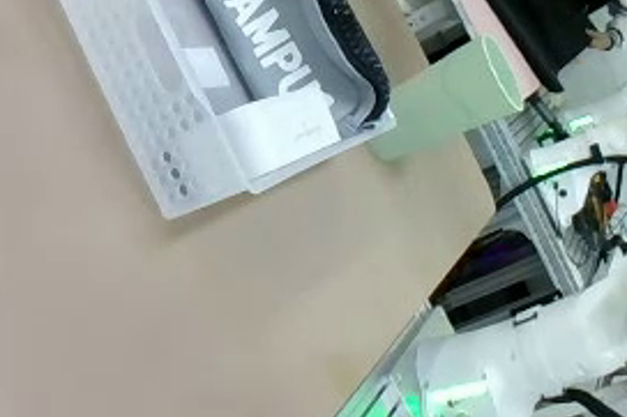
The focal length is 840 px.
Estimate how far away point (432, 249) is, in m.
0.90
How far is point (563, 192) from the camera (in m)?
1.98
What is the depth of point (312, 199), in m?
0.72
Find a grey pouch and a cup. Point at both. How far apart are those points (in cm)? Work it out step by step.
Grey pouch: at (286, 21), depth ≈ 69.8 cm
Cup: at (459, 93), depth ≈ 80.1 cm
Difference across the image ≈ 17.2 cm
Depth difference = 80.1 − 69.8 = 10.3 cm
Straight-line distance = √(difference across the image² + depth difference²) = √(17.2² + 10.3²) = 20.0 cm
